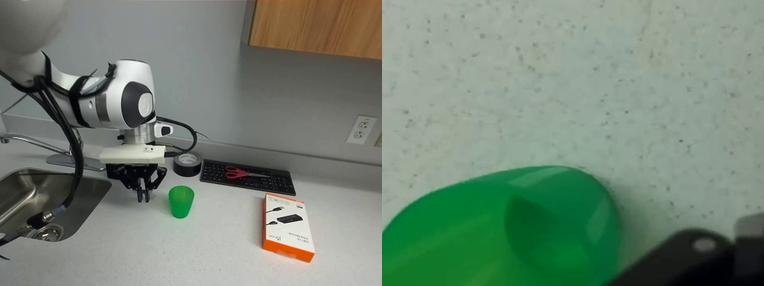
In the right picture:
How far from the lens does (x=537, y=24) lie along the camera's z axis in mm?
268

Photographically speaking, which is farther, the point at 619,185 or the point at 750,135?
the point at 619,185

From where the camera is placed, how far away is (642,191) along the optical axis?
27.0 cm

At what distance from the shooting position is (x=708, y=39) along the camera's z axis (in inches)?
9.77

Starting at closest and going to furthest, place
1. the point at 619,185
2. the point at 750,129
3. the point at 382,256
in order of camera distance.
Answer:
the point at 382,256
the point at 750,129
the point at 619,185

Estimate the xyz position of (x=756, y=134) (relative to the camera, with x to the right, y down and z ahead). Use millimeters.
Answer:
(76, -3, 250)

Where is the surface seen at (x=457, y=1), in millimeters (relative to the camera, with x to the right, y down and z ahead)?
(-47, -60, 275)

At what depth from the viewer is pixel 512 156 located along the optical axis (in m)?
0.283

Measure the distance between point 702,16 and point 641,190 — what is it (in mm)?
80

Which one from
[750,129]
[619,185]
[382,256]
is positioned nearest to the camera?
[382,256]

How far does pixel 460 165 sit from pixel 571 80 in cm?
6.4

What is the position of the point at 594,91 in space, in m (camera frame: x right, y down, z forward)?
(0.009, -0.022, 0.266)

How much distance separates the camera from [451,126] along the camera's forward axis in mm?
288

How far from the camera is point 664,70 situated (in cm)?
25.6

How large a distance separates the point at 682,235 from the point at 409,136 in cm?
19.5

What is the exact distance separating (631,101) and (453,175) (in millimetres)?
87

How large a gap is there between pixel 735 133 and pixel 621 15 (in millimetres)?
69

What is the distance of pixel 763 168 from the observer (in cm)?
25.2

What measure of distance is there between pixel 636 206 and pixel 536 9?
94mm

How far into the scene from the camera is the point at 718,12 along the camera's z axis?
245mm

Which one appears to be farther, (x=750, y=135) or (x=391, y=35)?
(x=391, y=35)

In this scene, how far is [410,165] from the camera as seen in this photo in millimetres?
297

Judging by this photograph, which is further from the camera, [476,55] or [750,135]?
[476,55]
